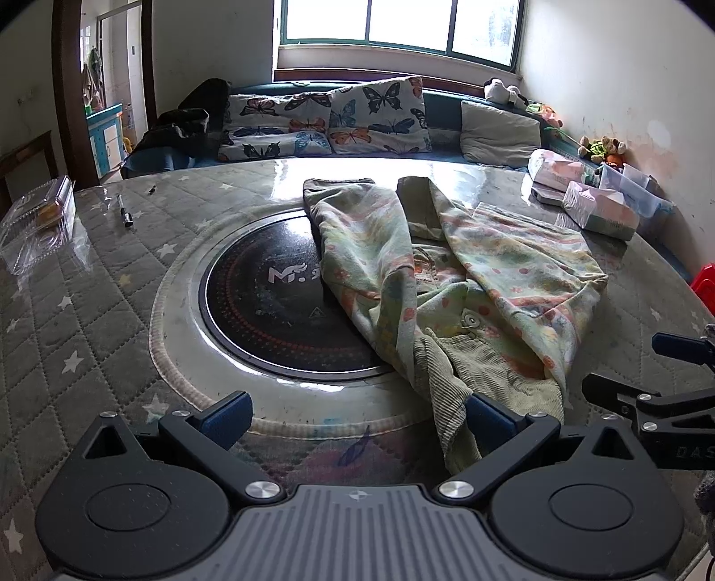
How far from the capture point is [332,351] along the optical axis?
0.773 ft

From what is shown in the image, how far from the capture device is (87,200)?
0.420 m

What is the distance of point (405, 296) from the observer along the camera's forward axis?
220 mm

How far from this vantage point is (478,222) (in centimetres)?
36.0

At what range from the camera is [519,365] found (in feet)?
0.700

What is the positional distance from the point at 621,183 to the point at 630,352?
1665mm

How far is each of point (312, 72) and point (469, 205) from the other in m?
2.045

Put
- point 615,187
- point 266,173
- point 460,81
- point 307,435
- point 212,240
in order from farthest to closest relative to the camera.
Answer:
point 460,81 → point 615,187 → point 266,173 → point 212,240 → point 307,435

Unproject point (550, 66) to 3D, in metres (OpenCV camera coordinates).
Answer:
(1.499, -1.953, 1.739)

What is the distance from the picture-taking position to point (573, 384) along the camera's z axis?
0.216 meters

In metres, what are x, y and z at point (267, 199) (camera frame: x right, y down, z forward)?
(-0.121, -0.149, 0.405)

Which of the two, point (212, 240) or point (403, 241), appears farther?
point (212, 240)

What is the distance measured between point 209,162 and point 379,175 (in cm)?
134.6

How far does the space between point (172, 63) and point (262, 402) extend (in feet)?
7.260

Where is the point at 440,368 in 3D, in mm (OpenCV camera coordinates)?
(45, 30, 182)

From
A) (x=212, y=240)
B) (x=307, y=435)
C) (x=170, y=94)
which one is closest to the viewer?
(x=307, y=435)

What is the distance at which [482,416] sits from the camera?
0.119 metres

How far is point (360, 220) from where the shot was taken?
34.5cm

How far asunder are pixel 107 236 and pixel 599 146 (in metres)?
2.337

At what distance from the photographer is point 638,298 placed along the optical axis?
1.018 feet

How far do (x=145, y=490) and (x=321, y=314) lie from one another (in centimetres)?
21.5

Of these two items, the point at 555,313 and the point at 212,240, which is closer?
the point at 555,313
